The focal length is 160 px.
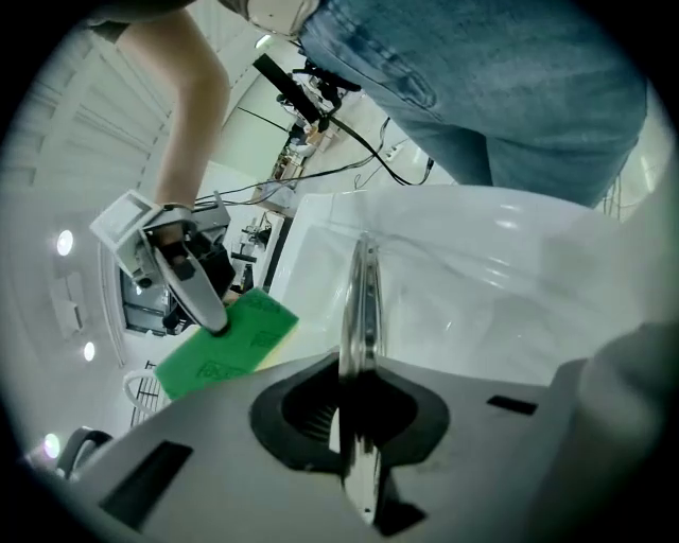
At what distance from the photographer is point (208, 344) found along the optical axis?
0.116m

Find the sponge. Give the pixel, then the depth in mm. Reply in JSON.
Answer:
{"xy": [225, 342], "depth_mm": 123}

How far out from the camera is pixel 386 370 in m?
0.073

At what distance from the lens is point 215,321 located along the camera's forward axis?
0.117 m

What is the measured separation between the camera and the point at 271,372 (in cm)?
7.1

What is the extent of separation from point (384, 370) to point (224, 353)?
139mm

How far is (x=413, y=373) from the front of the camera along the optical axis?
6.9cm

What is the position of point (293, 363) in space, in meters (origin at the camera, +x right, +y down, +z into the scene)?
(-0.028, 0.053, 0.083)

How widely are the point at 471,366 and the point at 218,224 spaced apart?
1.157 ft

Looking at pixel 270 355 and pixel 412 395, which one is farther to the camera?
pixel 270 355

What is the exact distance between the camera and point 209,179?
103.05 inches

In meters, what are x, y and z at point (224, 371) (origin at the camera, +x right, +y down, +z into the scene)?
(-0.104, 0.089, 0.109)

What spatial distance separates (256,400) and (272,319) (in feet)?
0.370

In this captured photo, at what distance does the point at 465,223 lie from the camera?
15.0 cm

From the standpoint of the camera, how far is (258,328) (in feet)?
0.469

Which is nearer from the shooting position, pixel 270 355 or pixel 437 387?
pixel 437 387

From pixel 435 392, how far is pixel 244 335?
0.156 m
